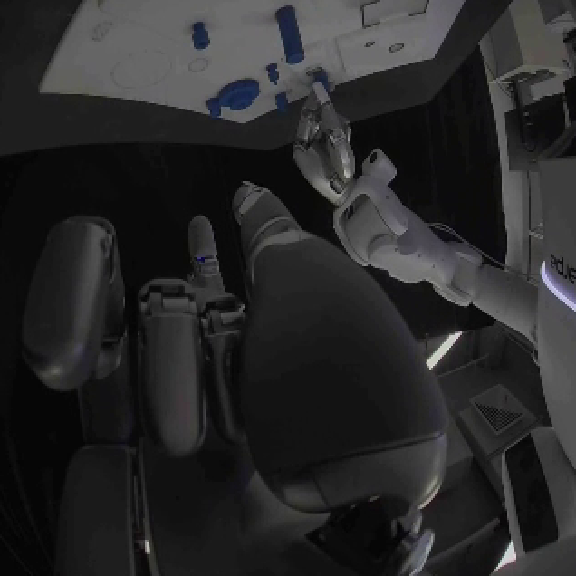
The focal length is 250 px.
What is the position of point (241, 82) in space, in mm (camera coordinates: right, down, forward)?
(-59, -222, 276)

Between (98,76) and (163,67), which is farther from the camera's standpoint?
(163,67)

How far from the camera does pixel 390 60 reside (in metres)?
0.29

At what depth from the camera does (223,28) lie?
0.15m

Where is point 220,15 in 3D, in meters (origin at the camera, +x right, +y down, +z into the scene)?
(-0.048, -0.166, 0.133)

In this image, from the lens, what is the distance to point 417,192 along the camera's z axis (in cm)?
118.4

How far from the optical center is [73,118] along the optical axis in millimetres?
186

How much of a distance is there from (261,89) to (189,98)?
0.12 metres

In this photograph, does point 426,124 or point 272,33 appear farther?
point 426,124

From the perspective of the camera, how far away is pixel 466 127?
107.5cm

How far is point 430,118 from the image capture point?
3.635ft

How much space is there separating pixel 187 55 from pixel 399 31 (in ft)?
0.81

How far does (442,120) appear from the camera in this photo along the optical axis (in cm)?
109.7

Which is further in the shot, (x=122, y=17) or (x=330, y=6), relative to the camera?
(x=330, y=6)

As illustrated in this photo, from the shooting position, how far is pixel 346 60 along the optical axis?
275 millimetres

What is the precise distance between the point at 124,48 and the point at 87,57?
3.3cm

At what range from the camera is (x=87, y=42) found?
10.5 centimetres

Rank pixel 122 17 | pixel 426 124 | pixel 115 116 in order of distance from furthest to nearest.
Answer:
pixel 426 124
pixel 115 116
pixel 122 17

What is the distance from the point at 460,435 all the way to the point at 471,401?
0.35 m

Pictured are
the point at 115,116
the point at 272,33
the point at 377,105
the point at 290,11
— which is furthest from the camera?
the point at 377,105

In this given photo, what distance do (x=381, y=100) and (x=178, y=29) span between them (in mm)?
564

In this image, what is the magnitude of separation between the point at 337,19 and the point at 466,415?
2859mm

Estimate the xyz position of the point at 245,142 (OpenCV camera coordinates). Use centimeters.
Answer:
(-11.7, -33.1, 63.0)
